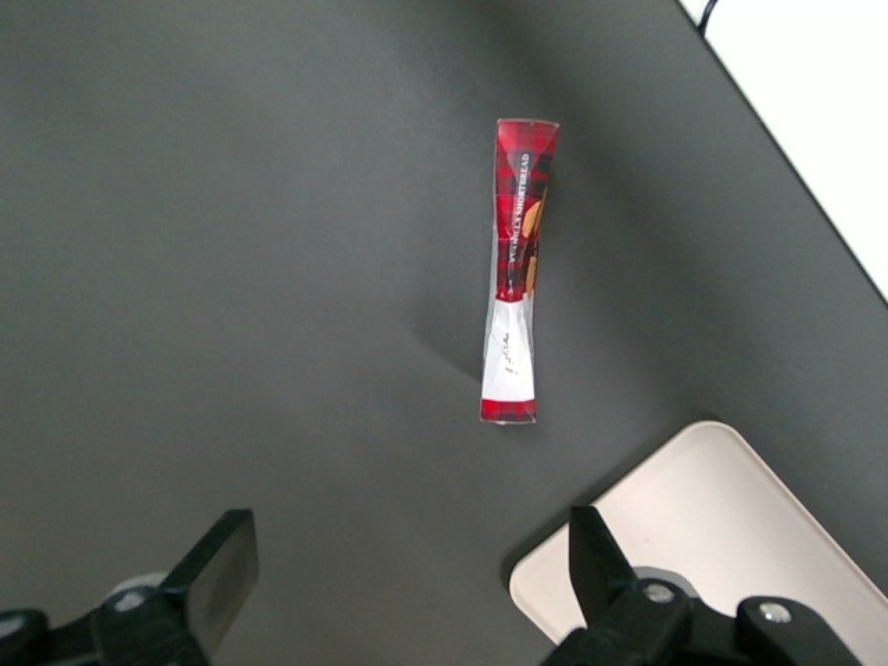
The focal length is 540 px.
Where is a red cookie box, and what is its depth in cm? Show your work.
Position in the image: (516, 271)
Edge pixels: (503, 424), (528, 120)
Span in the image = sqrt((528 - 503)^2 + (424 - 120)^2) = 305 px
True span ≈ 21.2 cm
Depth = focal length * true span / span in the image = 540 * 21.2 / 305 = 37.5 cm
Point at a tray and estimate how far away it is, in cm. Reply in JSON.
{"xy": [694, 541], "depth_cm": 51.6}
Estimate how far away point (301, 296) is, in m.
0.488
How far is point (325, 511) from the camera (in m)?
0.527
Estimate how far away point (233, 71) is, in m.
0.454
